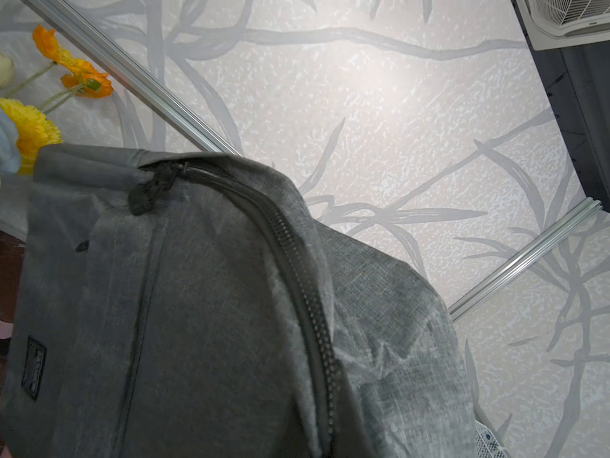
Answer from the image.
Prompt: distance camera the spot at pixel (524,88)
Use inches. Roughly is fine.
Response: 20 inches

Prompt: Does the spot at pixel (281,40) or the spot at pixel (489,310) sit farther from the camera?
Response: the spot at pixel (489,310)

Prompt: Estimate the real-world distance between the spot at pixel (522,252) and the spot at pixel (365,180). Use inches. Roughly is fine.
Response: 21 inches

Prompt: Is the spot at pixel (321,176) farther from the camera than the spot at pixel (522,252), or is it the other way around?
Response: the spot at pixel (522,252)

